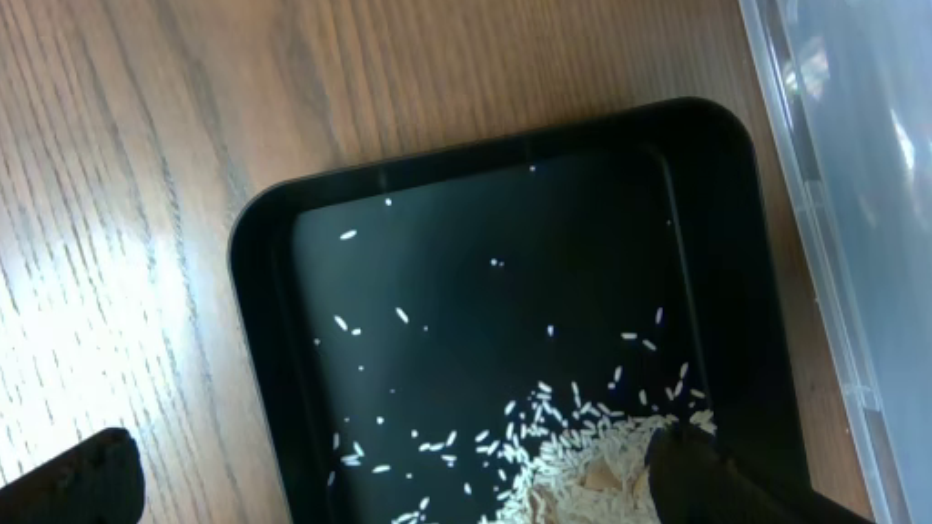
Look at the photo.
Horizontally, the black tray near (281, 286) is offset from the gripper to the left.
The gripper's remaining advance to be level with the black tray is 13.0 cm.
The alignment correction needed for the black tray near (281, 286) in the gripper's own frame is 4.3 cm left and 4.3 cm down.
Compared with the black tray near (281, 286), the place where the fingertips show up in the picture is lower.
